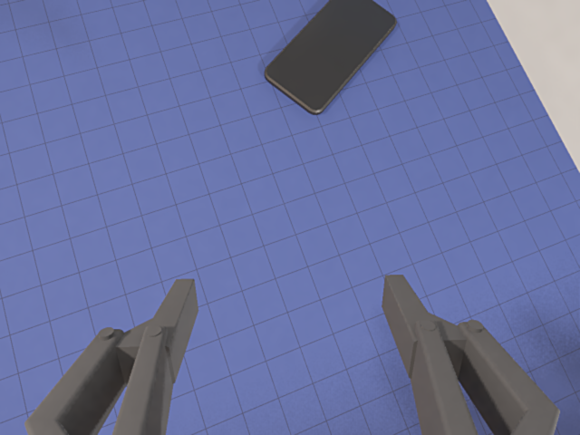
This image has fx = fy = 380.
Question: How far above or below the gripper's pointing line is the phone in the wrist camera image? (in centimetres) Reply in plain English.
Answer: Looks like 8.6 cm up.

Question: Which direction and how far sideways to align the fingertips with the phone? (in centimetres) Reply in plain English.
Answer: Something like 4.3 cm to the right.

Question: Please estimate the fingertips' distance from pixel (x=158, y=0). (in centimetres) Reply in plain English.
Answer: About 35.8 cm straight-line.

Question: left or right of the jaws: pixel (x=274, y=111)
Reply in plain English.
Answer: The answer is left.

